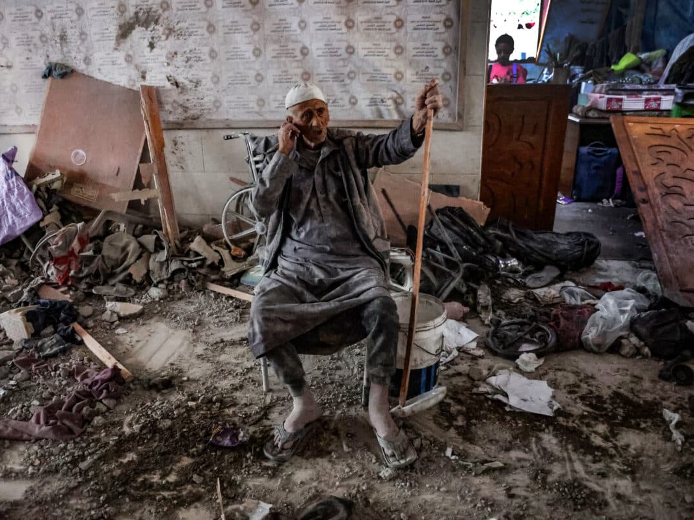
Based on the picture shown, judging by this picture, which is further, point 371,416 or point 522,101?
point 522,101

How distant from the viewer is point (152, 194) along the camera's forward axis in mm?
4601

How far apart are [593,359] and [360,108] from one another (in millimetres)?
2706

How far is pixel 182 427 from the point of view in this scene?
8.41ft

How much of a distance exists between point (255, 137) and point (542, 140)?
9.17 feet

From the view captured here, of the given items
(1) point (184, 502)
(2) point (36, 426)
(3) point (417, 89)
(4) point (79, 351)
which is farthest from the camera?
(3) point (417, 89)

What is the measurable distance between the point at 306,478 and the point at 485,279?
2500mm

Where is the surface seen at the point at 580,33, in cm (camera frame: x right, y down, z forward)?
(415, -404, 925)

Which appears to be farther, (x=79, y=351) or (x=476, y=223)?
(x=476, y=223)

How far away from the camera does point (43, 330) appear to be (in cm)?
350

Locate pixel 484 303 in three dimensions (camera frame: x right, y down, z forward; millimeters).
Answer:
(1007, 323, 3803)

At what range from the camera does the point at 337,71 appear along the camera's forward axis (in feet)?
14.5

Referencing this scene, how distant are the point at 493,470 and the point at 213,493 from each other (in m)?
1.21

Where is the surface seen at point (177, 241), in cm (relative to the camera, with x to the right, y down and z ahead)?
(-155, -17, 468)

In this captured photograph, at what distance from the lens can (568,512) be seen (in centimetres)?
204

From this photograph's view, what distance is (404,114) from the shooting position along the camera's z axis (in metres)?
4.46

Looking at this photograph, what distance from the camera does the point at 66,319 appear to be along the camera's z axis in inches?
142

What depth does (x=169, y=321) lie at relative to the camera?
3.81m

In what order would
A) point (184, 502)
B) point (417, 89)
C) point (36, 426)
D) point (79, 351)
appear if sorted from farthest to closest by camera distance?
point (417, 89) → point (79, 351) → point (36, 426) → point (184, 502)

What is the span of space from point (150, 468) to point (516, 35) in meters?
10.1

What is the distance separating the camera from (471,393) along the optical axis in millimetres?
2839

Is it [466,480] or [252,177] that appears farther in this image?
[252,177]

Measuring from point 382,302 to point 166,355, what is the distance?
1.70 meters
